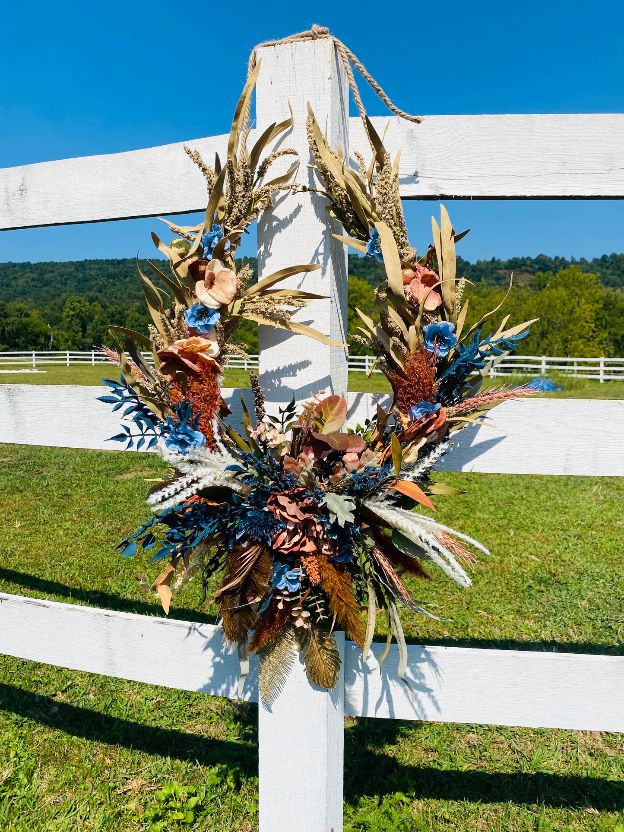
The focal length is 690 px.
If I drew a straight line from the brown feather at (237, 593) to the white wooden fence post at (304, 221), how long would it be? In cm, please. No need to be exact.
Approximately 62 centimeters
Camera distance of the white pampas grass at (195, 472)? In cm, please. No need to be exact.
Approximately 98 centimeters
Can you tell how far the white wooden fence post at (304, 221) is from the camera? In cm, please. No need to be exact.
Approximately 114 centimeters
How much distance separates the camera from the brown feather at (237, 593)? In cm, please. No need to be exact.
Approximately 109 centimeters
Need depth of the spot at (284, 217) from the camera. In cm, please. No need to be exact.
Approximately 115 centimeters
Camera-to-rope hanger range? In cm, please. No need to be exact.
Approximately 115 centimeters
